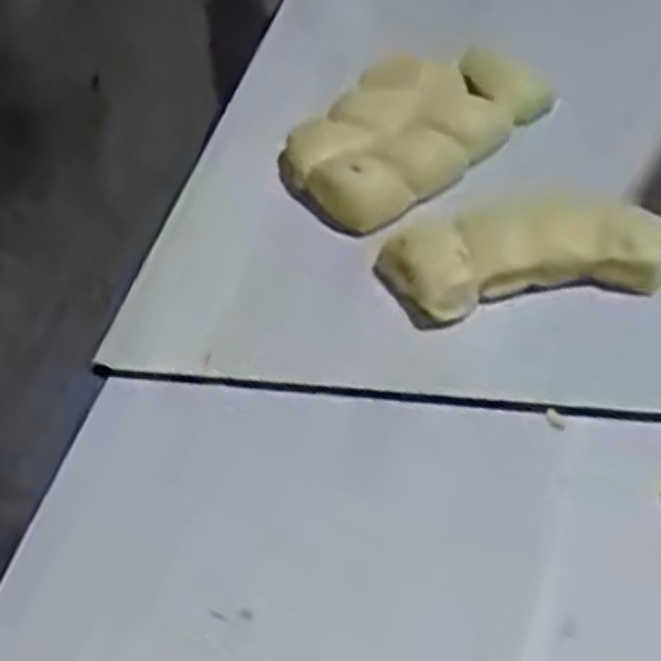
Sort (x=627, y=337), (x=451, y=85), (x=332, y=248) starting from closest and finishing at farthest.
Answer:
(x=627, y=337) → (x=332, y=248) → (x=451, y=85)

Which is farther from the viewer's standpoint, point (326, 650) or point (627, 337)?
point (326, 650)

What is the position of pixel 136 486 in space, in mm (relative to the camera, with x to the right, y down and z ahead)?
(-106, 85, 635)

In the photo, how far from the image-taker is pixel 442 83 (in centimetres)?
62.5

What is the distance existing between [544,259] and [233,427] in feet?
0.64

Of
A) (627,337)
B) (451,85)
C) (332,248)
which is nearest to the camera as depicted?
(627,337)

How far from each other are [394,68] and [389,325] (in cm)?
19.0

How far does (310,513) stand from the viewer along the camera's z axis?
0.61 metres

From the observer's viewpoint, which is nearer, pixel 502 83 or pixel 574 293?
pixel 574 293

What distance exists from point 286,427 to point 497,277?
0.491 feet

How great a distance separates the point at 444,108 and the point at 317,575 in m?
0.26

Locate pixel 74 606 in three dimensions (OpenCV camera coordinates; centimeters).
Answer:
(-14.4, 15.5, 65.4)

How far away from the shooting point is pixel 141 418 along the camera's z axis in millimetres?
623

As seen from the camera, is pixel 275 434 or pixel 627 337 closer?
pixel 627 337

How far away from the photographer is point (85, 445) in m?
0.64

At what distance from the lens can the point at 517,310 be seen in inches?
19.93

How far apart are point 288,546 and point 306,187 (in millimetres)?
193

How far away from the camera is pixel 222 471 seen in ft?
2.03

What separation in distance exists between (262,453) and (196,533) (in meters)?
0.07

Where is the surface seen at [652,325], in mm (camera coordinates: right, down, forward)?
(143, -2, 494)

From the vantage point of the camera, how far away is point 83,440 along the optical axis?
2.089 feet

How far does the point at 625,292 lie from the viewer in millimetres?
508

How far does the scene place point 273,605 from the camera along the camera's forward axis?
628 millimetres
